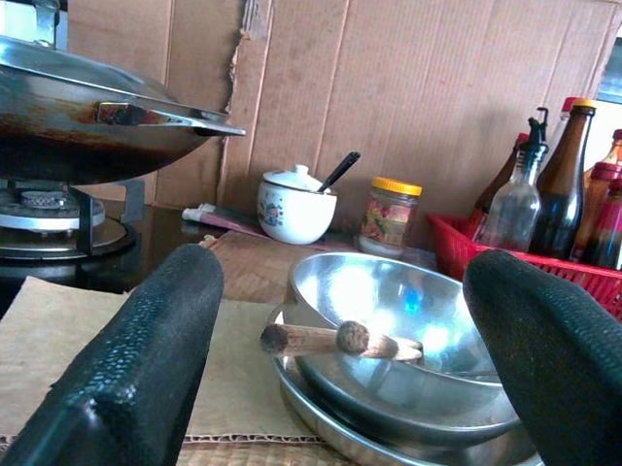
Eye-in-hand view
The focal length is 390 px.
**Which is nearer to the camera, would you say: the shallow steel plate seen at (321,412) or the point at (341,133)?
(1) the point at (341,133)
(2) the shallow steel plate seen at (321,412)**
2

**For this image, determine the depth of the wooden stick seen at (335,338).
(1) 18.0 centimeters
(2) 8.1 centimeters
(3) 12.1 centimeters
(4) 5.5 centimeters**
1

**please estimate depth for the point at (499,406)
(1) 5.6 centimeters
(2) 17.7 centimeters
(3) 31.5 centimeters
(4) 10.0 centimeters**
2

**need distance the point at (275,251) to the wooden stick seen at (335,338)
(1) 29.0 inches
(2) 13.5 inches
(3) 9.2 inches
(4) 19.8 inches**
2

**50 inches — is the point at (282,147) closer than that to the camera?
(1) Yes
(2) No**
1

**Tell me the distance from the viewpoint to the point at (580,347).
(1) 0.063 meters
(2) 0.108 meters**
1

